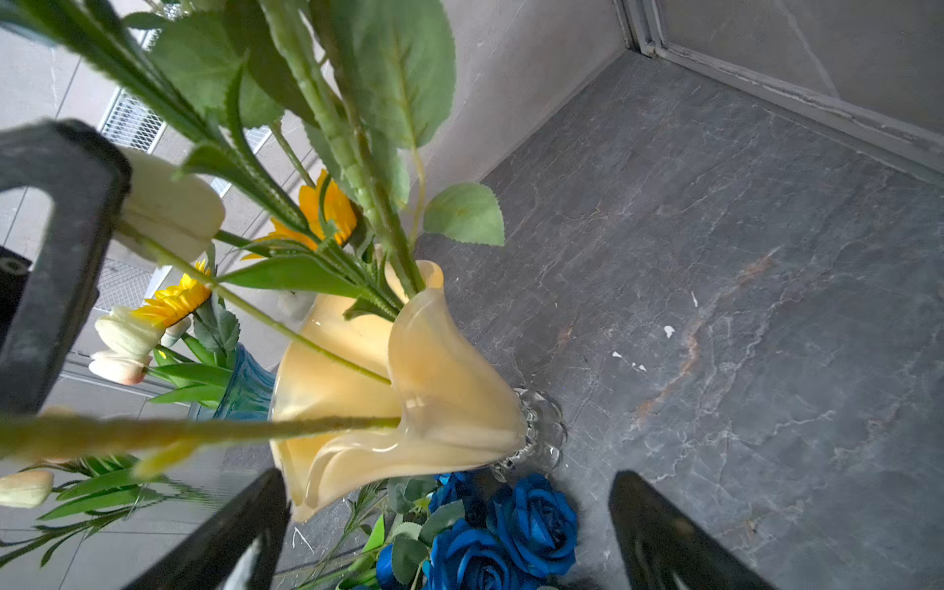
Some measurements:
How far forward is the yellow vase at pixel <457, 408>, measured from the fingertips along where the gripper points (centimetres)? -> 8.4
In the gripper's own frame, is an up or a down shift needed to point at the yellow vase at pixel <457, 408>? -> down
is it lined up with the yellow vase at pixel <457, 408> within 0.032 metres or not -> Nope
